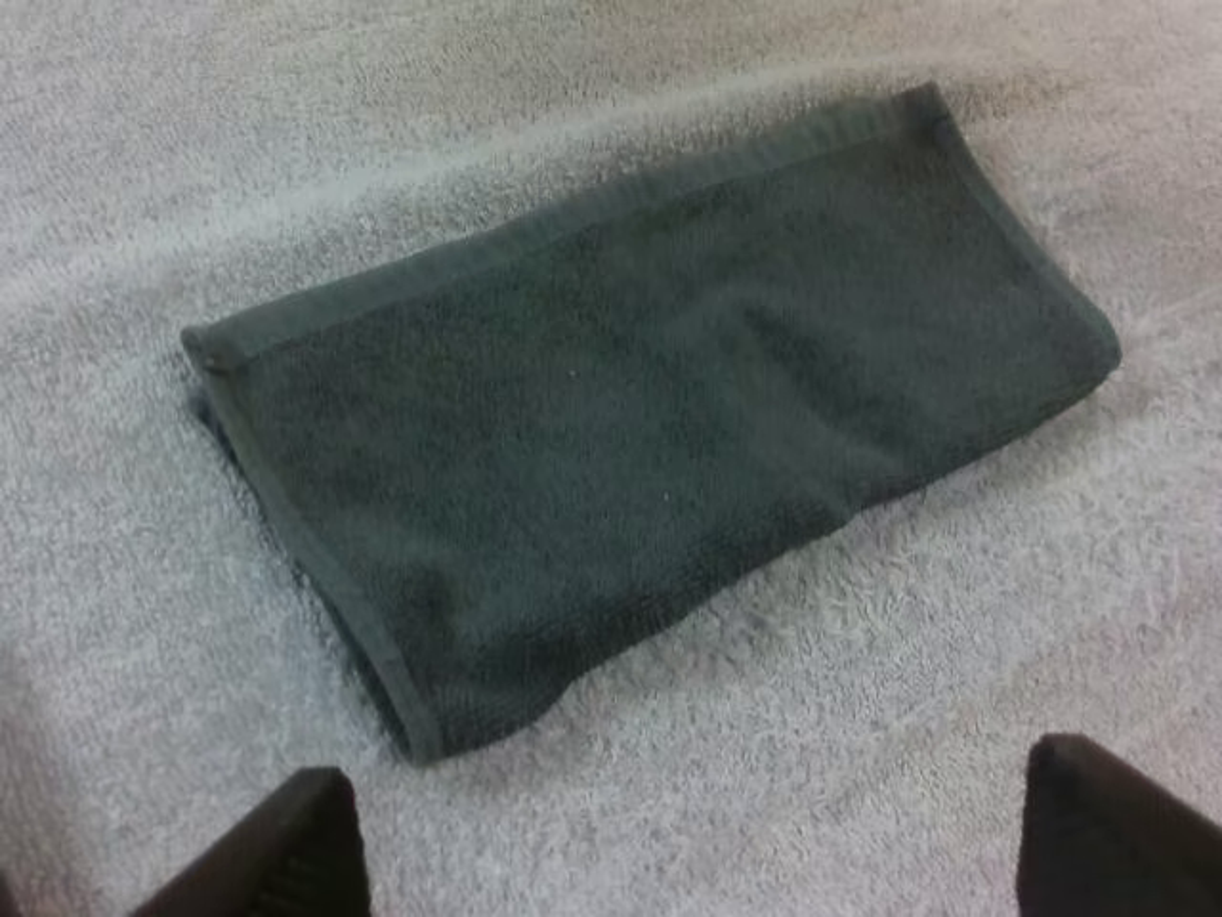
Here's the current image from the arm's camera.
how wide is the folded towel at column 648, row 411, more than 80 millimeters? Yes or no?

yes

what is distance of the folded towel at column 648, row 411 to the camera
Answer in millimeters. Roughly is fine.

349 millimeters

